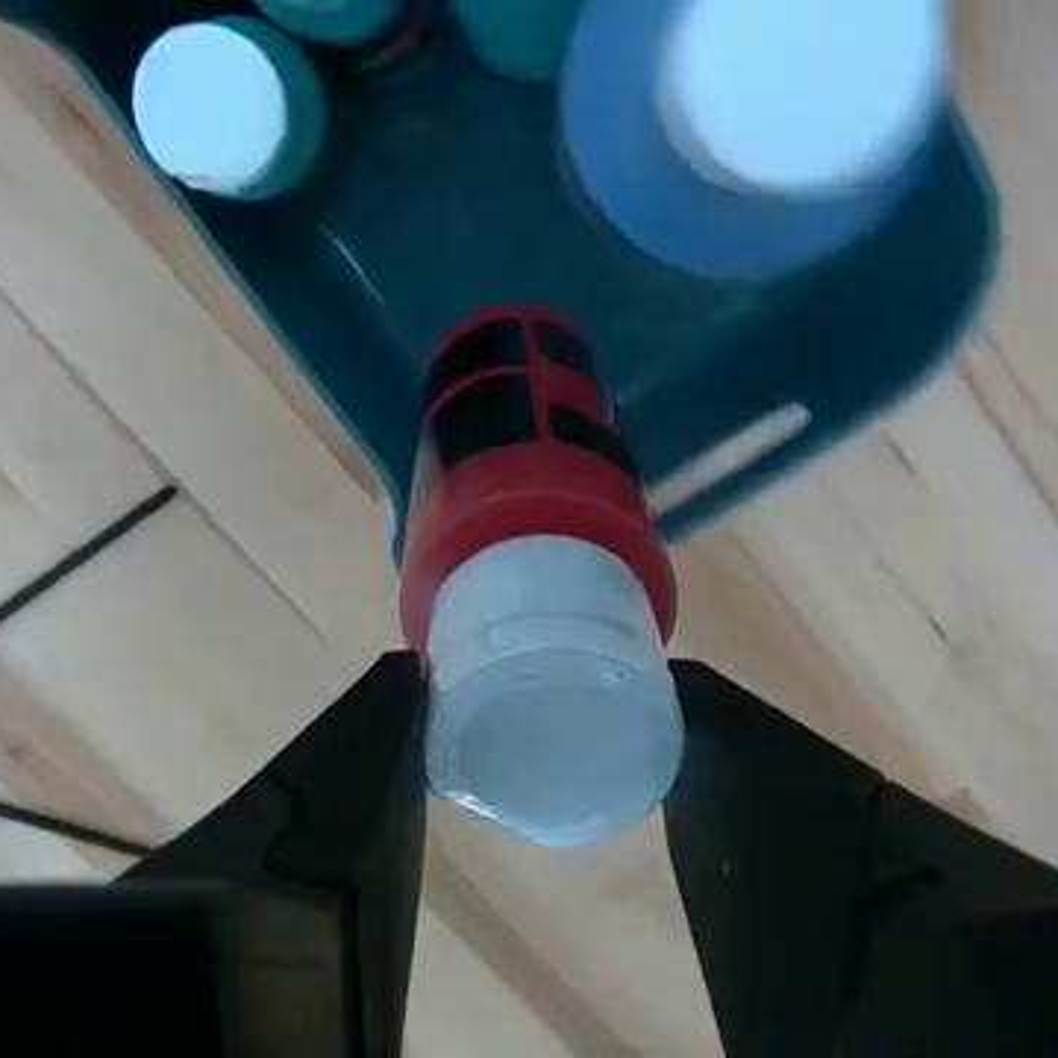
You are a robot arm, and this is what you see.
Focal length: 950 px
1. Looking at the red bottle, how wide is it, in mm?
32
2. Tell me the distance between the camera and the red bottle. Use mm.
106
